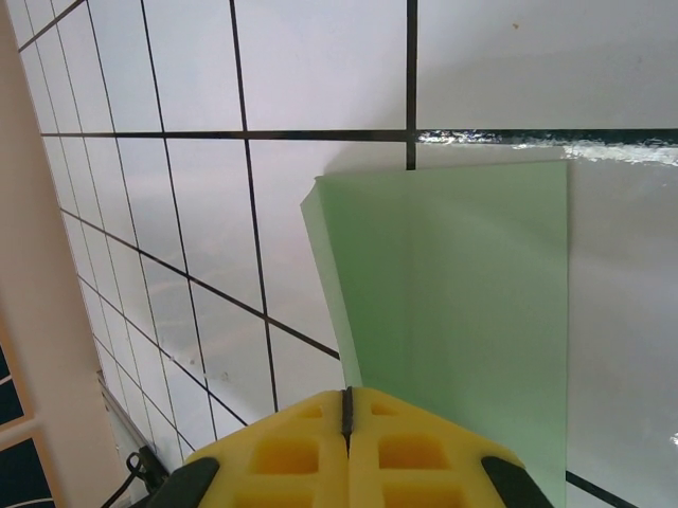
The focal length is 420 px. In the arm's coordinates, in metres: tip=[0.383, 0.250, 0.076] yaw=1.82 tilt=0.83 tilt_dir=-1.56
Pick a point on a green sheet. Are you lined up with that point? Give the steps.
Green sheet: at (441, 264)
Spot straight below the gripper: (486, 325)
Offset right in the picture ≈ -0.017 m
Offset up in the picture ≈ 0.017 m
Picture right, in the arm's axes = (cos(yaw), sin(yaw)) = (cos(1.82), sin(1.82)) = (-0.247, 0.969)
Picture up, in the arm's axes = (-sin(yaw), cos(yaw)) = (-0.969, -0.247)
Move = offset right × picture right + offset up × picture up = -0.017 × (-0.247, 0.969) + 0.017 × (-0.969, -0.247) = (-0.012, -0.021) m
Goal = tip + move = (0.383, 0.250) + (-0.012, -0.021) = (0.371, 0.229) m
Distance to move = √((-0.012)² + (-0.021)²) = 0.024 m
Lined up (within 0.02 m)? 0.024 ≥ 0.02, so no
